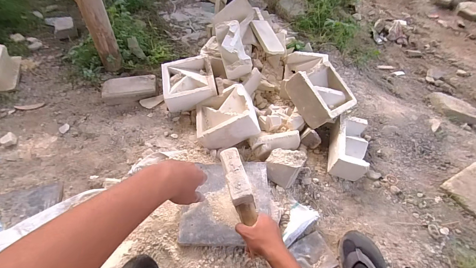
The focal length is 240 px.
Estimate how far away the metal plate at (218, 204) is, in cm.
70.3
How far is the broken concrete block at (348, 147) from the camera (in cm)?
84.3
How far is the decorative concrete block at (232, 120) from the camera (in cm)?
89.6
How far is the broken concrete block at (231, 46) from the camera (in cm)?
98.6
